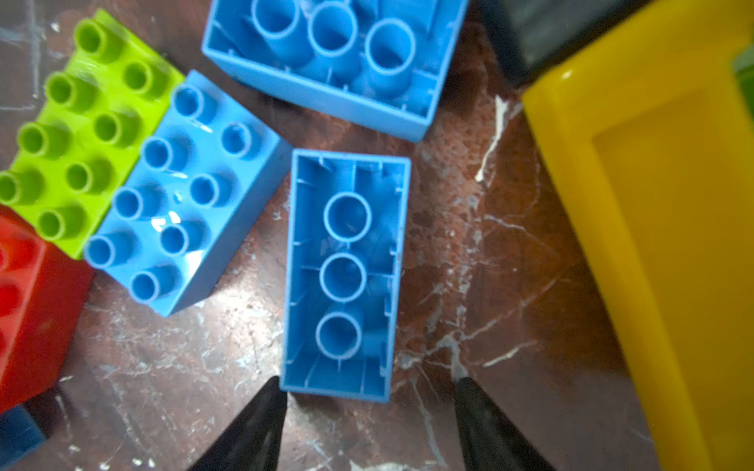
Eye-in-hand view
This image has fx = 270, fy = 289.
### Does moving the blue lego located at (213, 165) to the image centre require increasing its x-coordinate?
Yes.

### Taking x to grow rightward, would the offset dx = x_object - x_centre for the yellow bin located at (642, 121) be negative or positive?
Positive.

